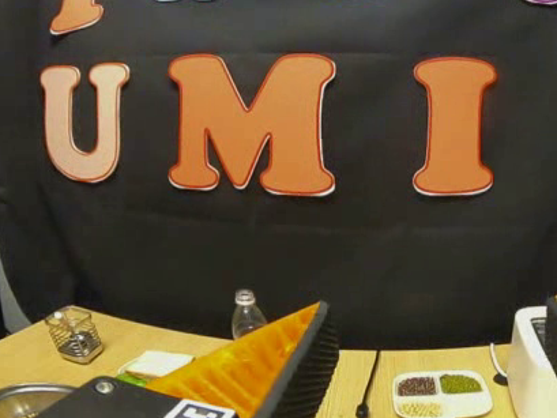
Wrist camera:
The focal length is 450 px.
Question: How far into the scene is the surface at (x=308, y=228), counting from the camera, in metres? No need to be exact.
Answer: 0.90 metres

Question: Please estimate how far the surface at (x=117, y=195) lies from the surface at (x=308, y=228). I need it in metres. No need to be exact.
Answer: 0.46 metres

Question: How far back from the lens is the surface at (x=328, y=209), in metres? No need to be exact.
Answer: 0.88 metres

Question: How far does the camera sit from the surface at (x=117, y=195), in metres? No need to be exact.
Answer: 0.99 metres

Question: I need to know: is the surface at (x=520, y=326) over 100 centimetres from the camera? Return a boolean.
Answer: false

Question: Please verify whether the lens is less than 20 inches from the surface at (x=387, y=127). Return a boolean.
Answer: false

